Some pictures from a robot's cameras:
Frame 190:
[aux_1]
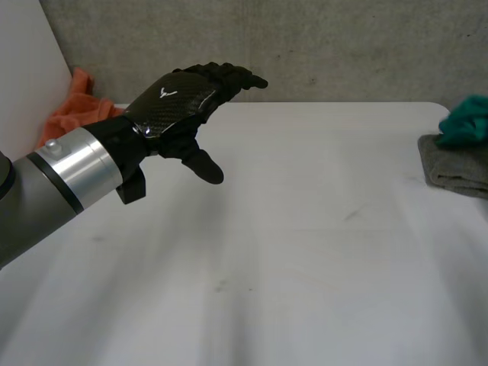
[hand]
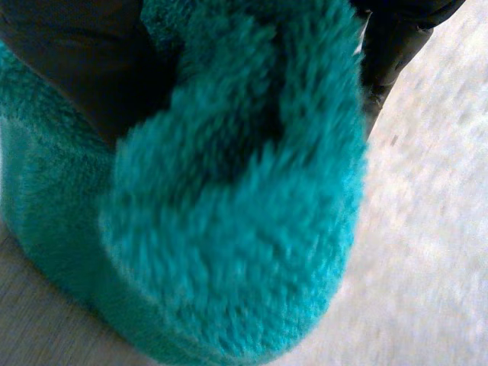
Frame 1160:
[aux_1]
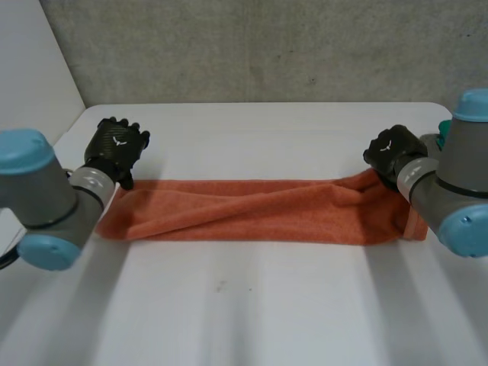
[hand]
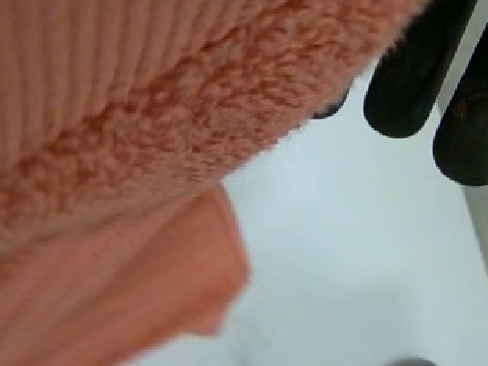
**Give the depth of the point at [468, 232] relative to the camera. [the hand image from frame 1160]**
It's 59.6 cm away.

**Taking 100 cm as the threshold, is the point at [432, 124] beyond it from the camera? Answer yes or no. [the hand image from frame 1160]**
no

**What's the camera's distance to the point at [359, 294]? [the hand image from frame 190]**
Somewhere near 48.5 cm.

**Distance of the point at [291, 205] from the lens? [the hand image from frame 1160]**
Looks like 35.5 cm.

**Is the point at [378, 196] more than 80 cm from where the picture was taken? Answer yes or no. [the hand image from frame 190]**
no

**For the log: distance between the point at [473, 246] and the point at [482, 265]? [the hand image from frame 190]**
3.6 cm

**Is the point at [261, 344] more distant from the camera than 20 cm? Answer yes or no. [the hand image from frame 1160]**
yes

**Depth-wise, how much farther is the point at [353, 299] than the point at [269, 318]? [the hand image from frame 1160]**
by 6.9 cm

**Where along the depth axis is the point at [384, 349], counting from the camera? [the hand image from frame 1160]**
Close to 40.4 cm.

